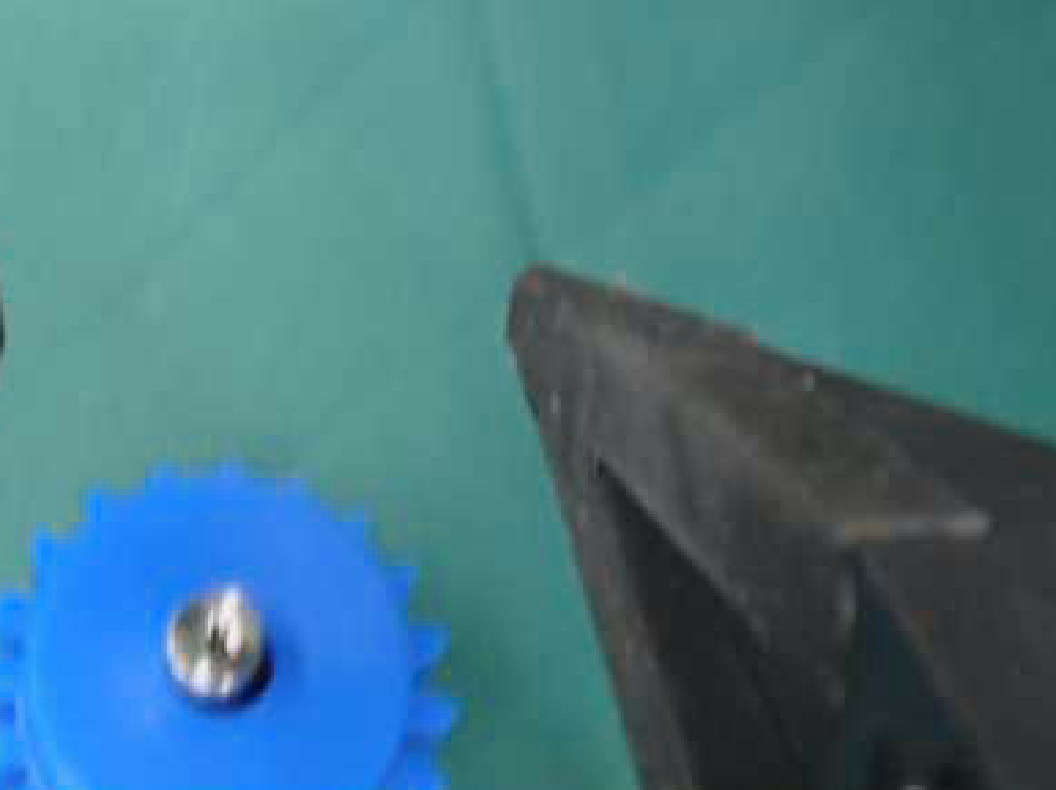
width of the shaft at (212, 641) in scene (inches): 0.5
the shaft at (212, 641) depth (inches): 8.6
